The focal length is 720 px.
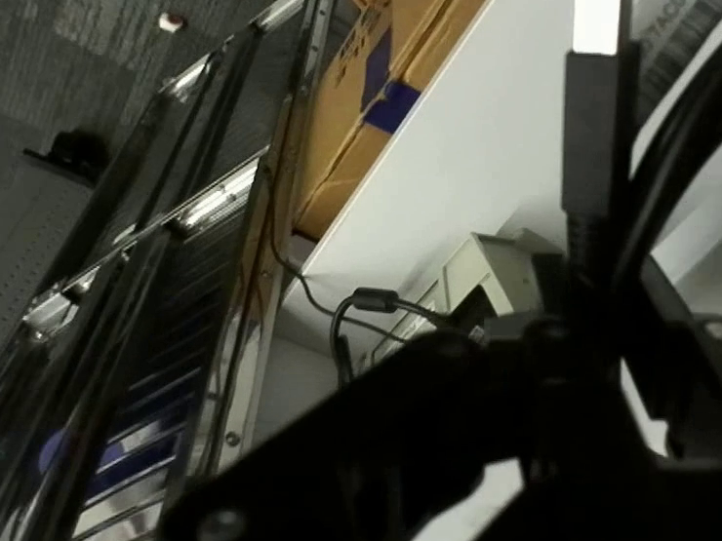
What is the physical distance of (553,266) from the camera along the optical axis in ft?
0.502

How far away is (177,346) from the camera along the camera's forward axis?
681mm

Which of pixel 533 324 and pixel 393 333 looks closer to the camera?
pixel 533 324

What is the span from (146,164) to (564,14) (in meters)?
0.946

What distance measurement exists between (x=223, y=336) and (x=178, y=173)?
0.482 meters

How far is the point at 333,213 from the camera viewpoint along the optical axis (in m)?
0.735

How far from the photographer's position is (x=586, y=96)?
0.408 feet

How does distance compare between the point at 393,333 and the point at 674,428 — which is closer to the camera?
the point at 674,428

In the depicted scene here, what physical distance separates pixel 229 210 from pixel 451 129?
365 millimetres

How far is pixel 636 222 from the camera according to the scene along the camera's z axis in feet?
0.436

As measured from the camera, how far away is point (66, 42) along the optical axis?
1815 millimetres

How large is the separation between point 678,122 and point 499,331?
0.052 meters

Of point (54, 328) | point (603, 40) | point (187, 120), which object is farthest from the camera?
point (187, 120)

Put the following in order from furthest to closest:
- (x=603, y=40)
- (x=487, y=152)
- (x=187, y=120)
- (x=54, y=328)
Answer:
(x=187, y=120) → (x=54, y=328) → (x=487, y=152) → (x=603, y=40)

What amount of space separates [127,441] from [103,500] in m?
0.053

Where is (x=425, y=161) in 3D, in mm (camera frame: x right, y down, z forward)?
(52, -87, 567)

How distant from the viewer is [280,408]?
0.602 meters

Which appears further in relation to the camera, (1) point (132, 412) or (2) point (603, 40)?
(1) point (132, 412)

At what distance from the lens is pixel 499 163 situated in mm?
564

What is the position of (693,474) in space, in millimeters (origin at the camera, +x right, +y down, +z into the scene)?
(43, 27, 89)

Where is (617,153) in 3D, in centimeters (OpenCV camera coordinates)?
(4.7, -2.2, 12.6)

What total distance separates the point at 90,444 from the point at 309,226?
275 millimetres

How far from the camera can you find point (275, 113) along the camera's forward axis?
93.6 cm
